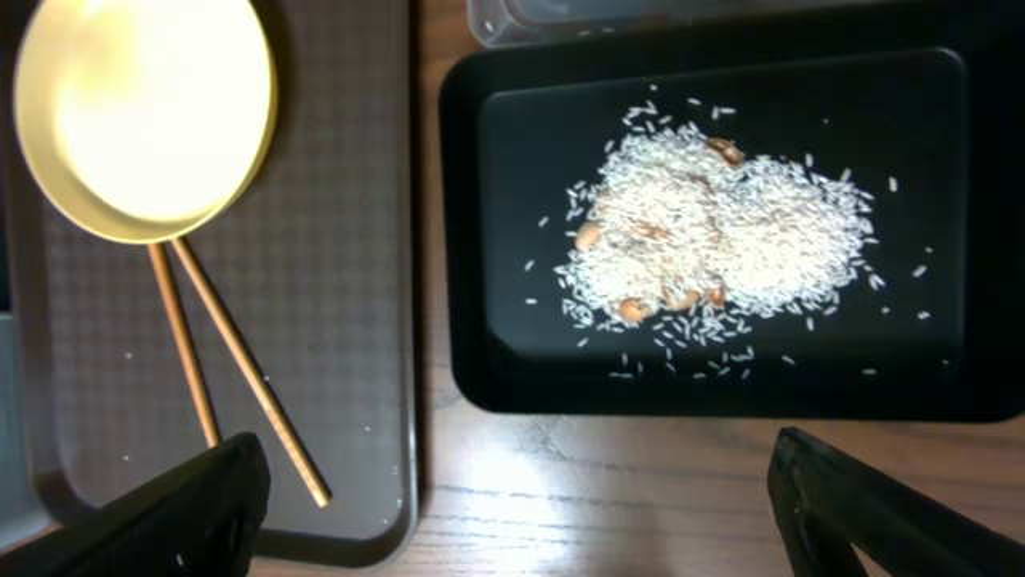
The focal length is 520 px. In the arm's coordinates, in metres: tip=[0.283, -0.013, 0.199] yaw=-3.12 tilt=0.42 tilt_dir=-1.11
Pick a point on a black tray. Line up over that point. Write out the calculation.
Black tray: at (870, 85)
Going straight down, the gripper lands at: (577, 330)
Error right in the image ≈ 0.146 m
Error up in the image ≈ 0.128 m
Image right, in the arm's axes = (cos(yaw), sin(yaw)) = (cos(-3.12), sin(-3.12)) = (-1.000, -0.022)
Image up, in the arm's axes = (-sin(yaw), cos(yaw)) = (0.022, -1.000)
Move = error right × image right + error up × image up = 0.146 × (-1.000, -0.022) + 0.128 × (0.022, -1.000) = (-0.143, -0.131) m
Target = tip + move = (0.283, -0.013) + (-0.143, -0.131) = (0.140, -0.144) m
Distance to move = √((-0.143)² + (-0.131)²) = 0.194 m
Lined up to begin with (within 0.02 m)? 0.194 ≥ 0.02, so no
